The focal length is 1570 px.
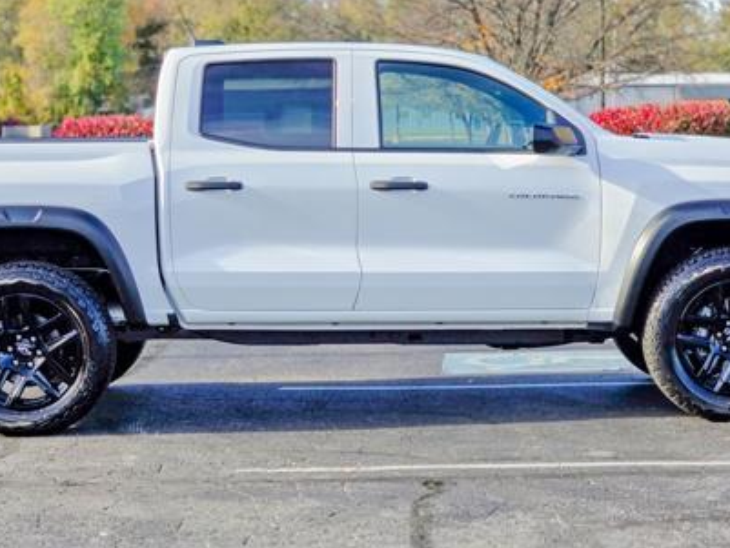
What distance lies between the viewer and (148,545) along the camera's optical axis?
19.8 feet

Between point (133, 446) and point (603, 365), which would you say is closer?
point (133, 446)

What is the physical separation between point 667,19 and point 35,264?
31993mm

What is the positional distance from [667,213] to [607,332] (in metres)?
0.72

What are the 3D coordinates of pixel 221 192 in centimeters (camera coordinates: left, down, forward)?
(74, -42, 806)

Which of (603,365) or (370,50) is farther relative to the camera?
(603,365)

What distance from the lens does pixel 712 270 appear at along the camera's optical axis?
8154mm

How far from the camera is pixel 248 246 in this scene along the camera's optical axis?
812 cm

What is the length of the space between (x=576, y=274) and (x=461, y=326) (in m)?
0.66

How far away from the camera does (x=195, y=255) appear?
8.10 metres

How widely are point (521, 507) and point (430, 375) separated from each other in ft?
11.4

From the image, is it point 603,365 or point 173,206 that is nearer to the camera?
point 173,206

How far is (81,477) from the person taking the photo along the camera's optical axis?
284 inches

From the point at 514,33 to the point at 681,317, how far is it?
28596mm

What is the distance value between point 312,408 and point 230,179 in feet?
5.04

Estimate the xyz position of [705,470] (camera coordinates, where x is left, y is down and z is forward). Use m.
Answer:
(-1.55, 0.90, 7.19)

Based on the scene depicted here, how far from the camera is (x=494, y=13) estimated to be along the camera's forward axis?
3643 centimetres

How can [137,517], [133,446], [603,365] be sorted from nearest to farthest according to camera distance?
[137,517]
[133,446]
[603,365]

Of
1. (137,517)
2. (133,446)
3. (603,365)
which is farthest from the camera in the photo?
(603,365)

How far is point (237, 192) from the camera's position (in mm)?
8073

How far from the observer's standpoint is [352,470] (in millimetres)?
7275

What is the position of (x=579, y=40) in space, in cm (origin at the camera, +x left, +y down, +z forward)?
(-506, -550, 3709)

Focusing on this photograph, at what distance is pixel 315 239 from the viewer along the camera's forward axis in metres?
8.13
